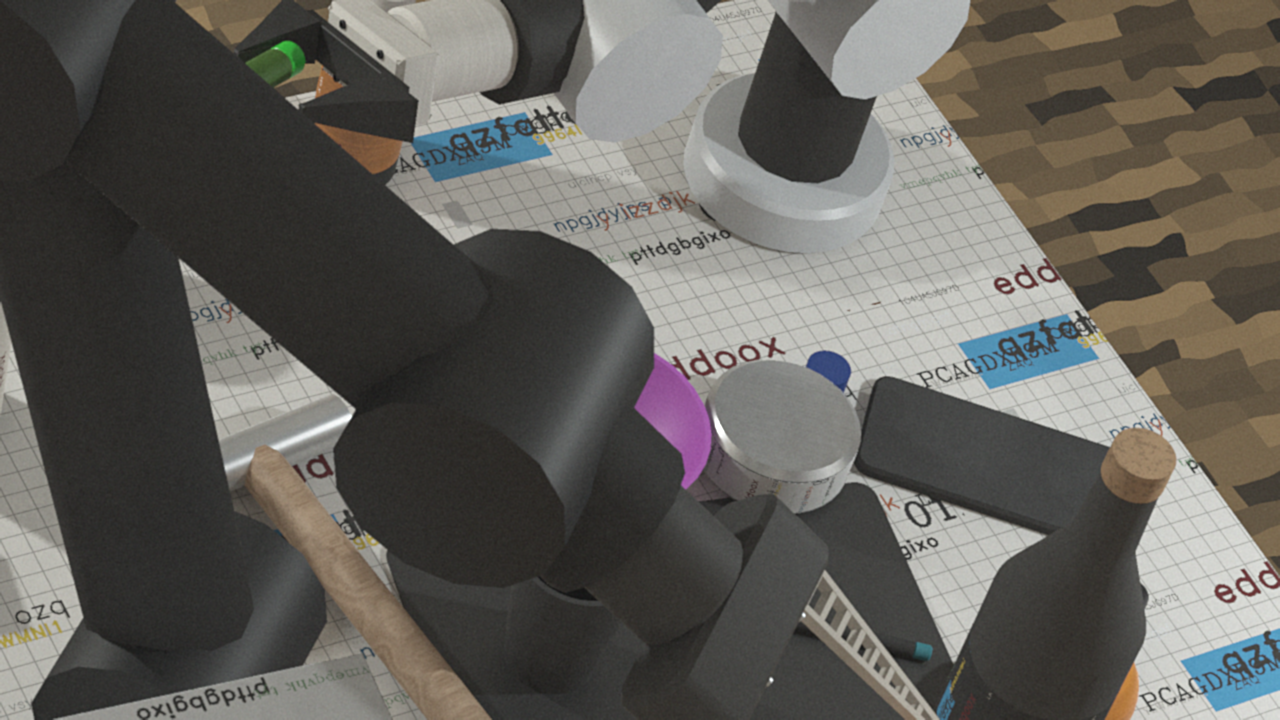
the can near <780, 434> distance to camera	2.09m
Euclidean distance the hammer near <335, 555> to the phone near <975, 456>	0.38m
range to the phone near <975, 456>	2.15m
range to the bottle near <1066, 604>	1.81m
